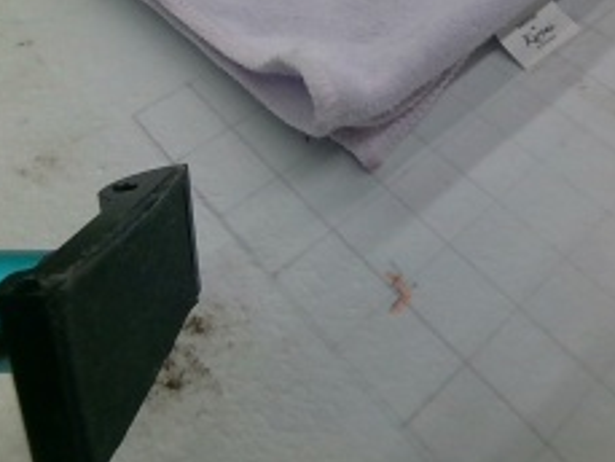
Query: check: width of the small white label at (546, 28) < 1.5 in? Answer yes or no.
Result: Yes.
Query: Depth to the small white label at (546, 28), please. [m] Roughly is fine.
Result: 0.20
